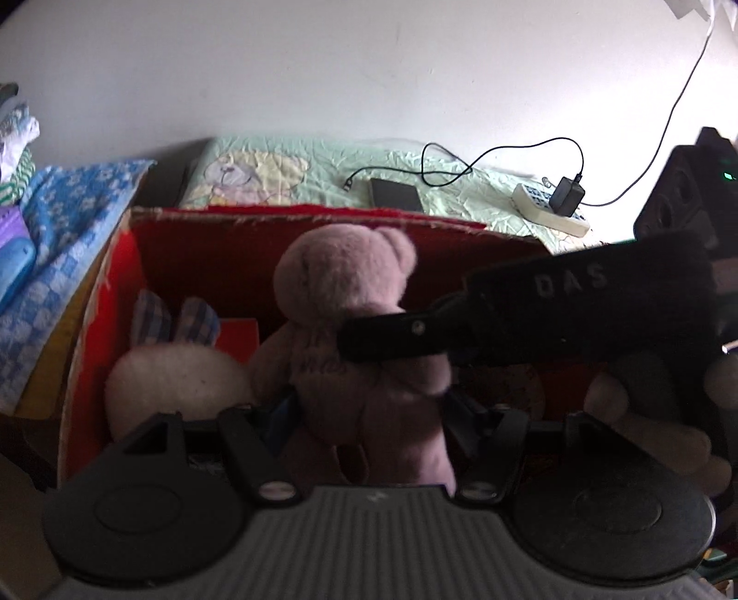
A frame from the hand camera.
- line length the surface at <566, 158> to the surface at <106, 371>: 92.1 cm
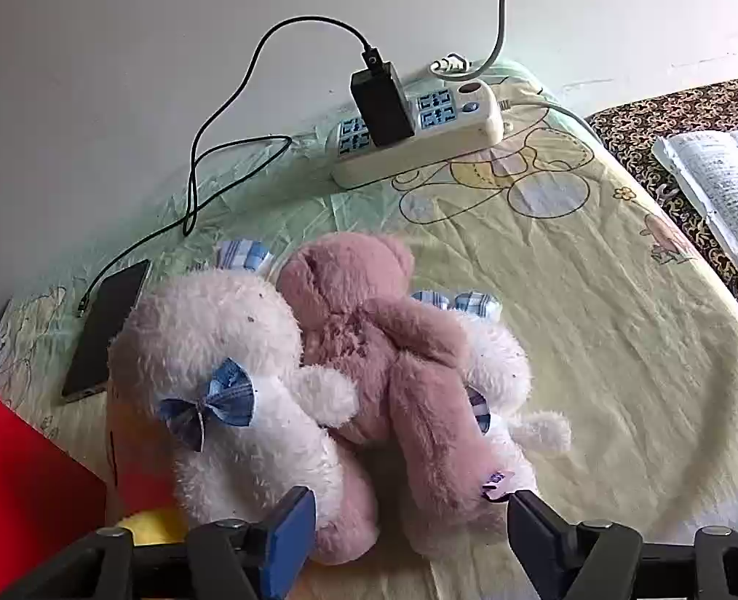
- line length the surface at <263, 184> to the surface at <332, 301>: 40.0 cm
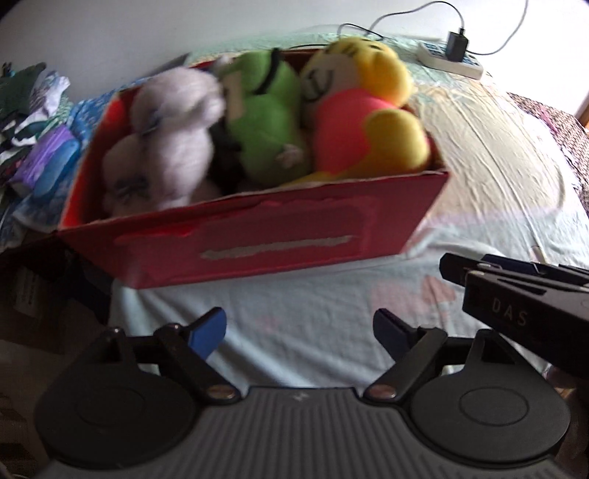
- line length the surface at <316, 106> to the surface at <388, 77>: 6.4 cm
